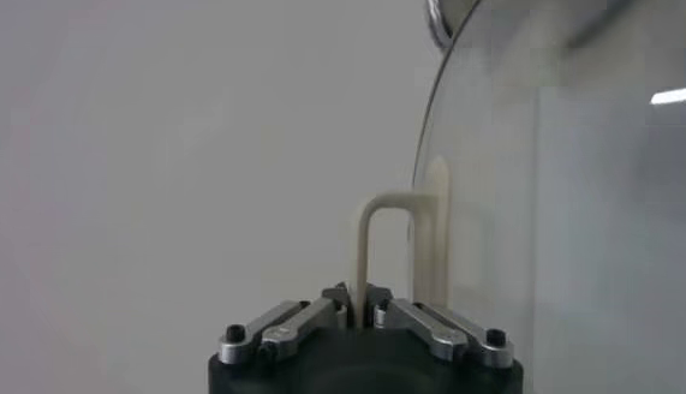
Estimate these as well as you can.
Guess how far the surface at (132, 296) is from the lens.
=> 0.585 m
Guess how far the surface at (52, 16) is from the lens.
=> 0.552 m
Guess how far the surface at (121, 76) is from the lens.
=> 0.560 m
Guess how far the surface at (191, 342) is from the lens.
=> 0.592 m
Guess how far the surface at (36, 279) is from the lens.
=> 0.583 m
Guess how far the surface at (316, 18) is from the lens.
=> 0.560 m
